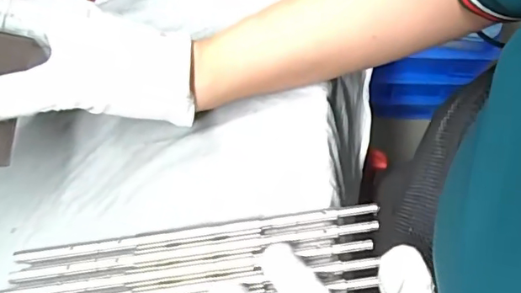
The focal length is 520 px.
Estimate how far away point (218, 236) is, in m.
0.30
